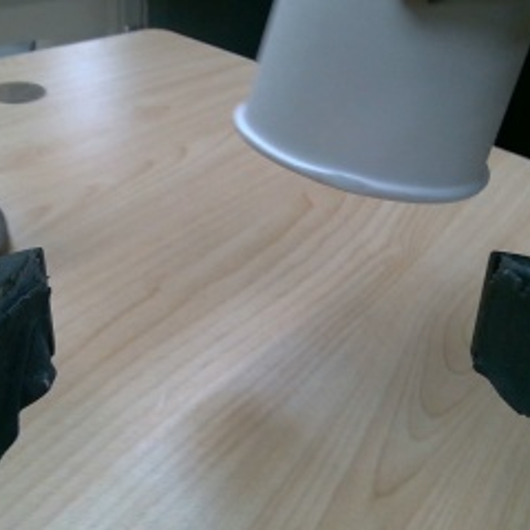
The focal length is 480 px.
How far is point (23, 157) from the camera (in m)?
0.323
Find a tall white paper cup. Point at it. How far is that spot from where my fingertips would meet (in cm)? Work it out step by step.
Where the fingertips would meet: pixel (255, 297), depth ≈ 11.4 cm
Tall white paper cup: pixel (372, 111), depth ≈ 11.6 cm
Ahead = object depth - fingertip depth = 11.6 - 11.4 = 0.2 cm
Right of the fingertips ≈ 2.9 cm
Down from the fingertips ≈ -4.5 cm
Distance = √(ahead² + right² + down²) = √(0.2² + 2.9² + (-4.5)²) = 5.4 cm
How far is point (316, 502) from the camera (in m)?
0.163
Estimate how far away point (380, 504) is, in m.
0.164
